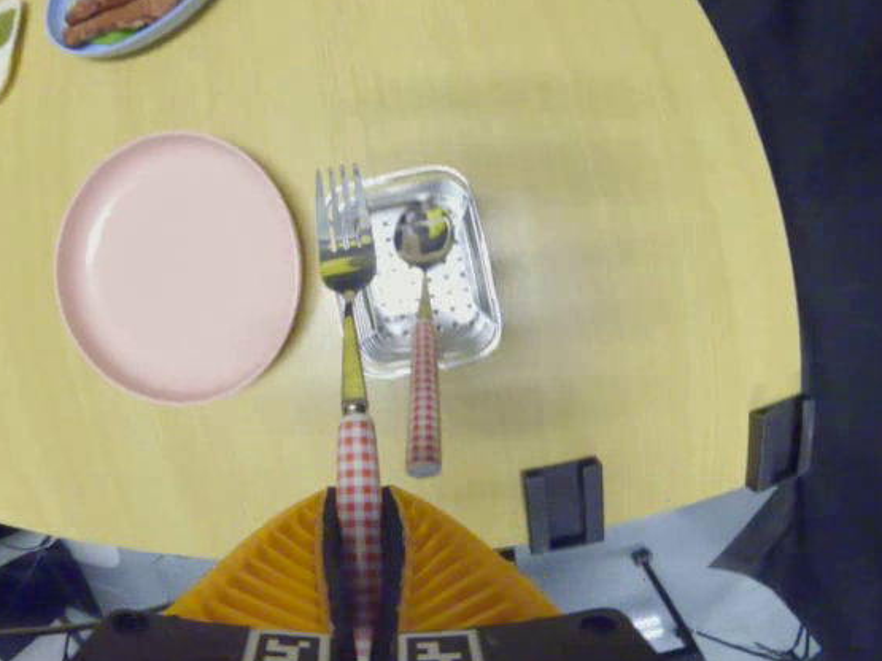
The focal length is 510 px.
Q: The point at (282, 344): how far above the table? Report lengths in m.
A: 0.015
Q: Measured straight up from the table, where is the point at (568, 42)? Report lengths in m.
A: 0.000
